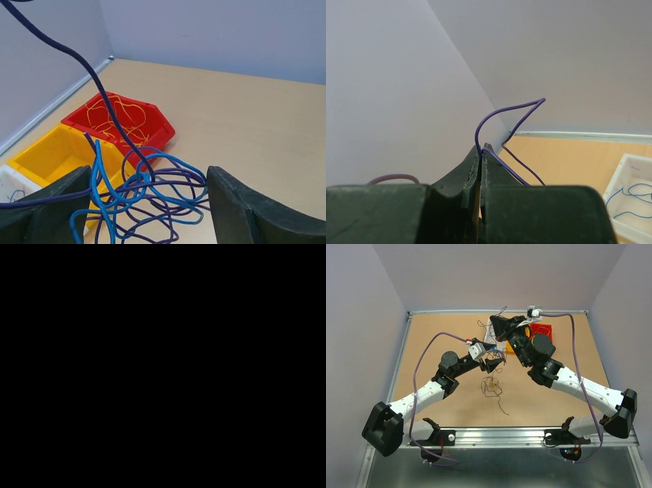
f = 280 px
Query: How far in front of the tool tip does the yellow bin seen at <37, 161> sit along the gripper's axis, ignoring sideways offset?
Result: 20.3cm in the pointing direction.
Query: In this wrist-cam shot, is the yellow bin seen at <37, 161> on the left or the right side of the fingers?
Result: Should be left.
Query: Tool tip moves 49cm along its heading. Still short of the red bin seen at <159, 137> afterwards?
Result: No.
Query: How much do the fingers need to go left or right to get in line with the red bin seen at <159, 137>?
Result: About 0.6cm right.
